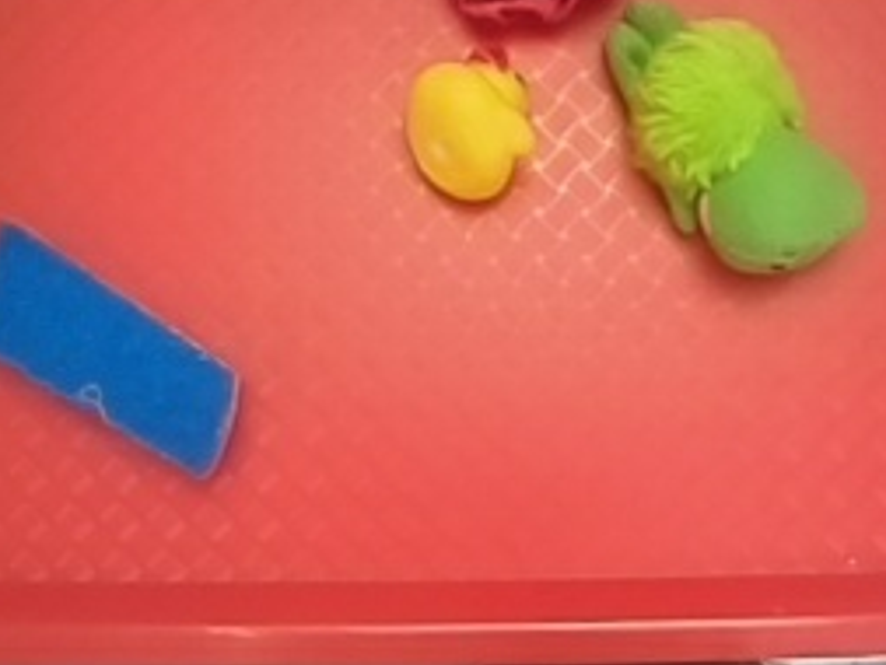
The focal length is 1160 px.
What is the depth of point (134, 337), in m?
0.266
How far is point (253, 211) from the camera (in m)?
0.285
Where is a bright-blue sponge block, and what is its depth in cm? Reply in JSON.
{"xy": [103, 348], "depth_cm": 26.5}
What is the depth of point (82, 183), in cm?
28.2
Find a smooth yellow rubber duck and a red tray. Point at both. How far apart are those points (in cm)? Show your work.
Smooth yellow rubber duck: pixel (471, 127), depth ~ 26.8 cm
Red tray: pixel (558, 603), depth ~ 27.6 cm
Offset across the image ~ 11.4 cm
Depth offset = 27.6 - 26.8 = 0.8 cm
Straight-line distance = sqrt(offset across the image**2 + depth offset**2) = sqrt(11.4**2 + 0.8**2) = 11.4 cm
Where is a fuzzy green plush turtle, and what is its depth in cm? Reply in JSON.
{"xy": [737, 141], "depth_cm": 26.2}
